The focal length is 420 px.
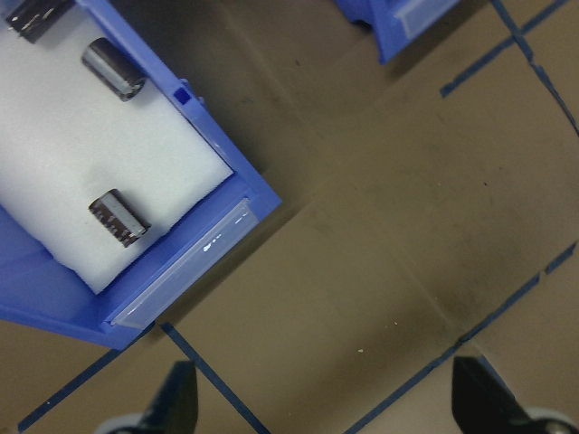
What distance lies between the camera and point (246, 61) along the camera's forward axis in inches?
16.34

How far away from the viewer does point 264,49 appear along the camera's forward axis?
1.363 feet

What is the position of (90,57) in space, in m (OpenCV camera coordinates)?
(-0.166, -0.130, 0.341)

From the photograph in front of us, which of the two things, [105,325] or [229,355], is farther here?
[229,355]

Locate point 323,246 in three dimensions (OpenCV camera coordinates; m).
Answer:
(0.032, 0.032, 0.442)

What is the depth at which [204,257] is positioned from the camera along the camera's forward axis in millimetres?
353

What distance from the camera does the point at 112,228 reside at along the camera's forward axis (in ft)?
1.221

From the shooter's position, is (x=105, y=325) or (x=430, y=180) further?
(x=430, y=180)

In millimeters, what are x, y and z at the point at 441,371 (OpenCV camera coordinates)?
(167, 174, 470)

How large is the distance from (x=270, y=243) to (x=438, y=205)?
0.185 m

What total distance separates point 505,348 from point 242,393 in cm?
29.9

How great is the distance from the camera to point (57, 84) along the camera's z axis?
0.363 meters

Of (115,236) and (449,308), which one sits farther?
(449,308)

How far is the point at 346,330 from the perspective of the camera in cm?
45.4

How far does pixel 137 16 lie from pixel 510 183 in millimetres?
420

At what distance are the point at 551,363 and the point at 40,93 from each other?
1.969ft

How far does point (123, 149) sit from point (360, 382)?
1.126ft

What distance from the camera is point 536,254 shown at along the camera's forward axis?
46.8cm

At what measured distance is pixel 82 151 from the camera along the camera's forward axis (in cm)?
37.4

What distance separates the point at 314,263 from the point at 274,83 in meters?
0.189

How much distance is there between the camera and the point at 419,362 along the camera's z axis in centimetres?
46.6
